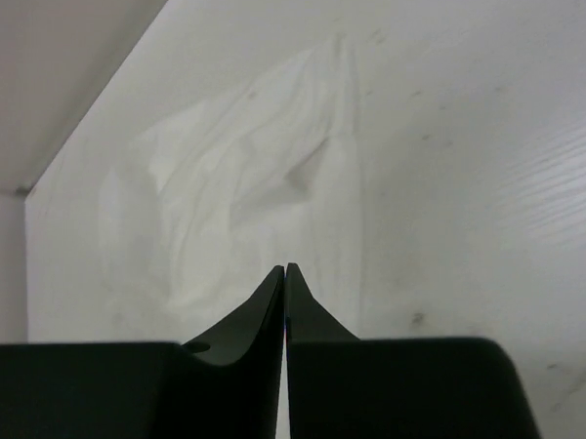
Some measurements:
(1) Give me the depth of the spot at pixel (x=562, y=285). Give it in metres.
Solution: 0.179 metres
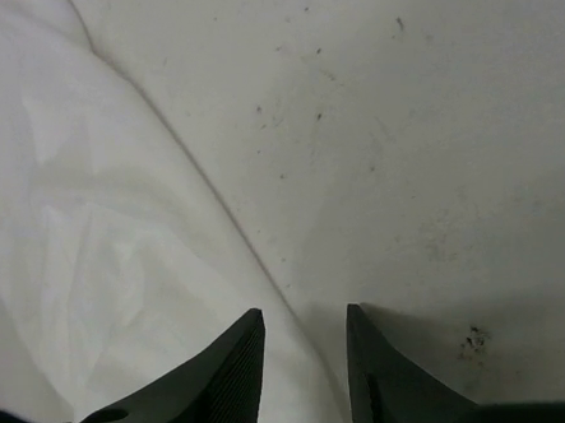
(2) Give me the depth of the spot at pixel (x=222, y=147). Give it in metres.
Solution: 0.185 metres
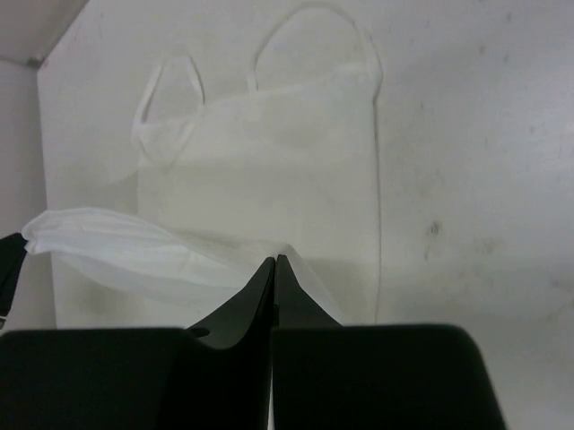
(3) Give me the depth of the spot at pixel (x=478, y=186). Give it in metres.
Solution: 0.206 metres
